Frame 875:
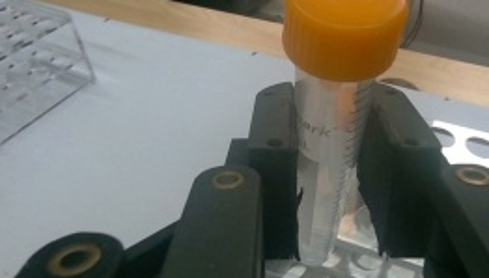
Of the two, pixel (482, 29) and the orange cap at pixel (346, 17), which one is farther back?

Pixel (482, 29) is further.

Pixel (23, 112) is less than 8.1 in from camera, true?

no

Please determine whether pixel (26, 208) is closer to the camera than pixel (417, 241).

no

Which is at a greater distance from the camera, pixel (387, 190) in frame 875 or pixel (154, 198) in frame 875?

Pixel (154, 198) in frame 875 is deeper.

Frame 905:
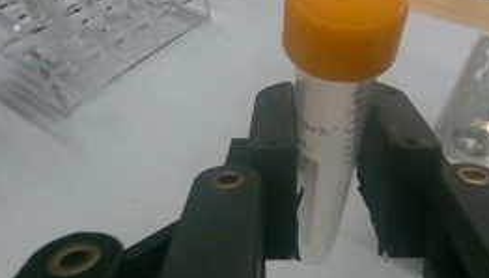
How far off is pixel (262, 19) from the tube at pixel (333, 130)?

Straight line: 12.6 in.

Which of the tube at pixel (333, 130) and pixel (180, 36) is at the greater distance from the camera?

Pixel (180, 36), I'd say.

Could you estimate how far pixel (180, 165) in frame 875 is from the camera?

I'd say 13.0 in.

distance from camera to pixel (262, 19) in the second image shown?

14.8 in or so.

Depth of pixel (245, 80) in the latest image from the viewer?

12.6 in.

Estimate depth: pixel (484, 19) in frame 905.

Approximately 14.8 in.

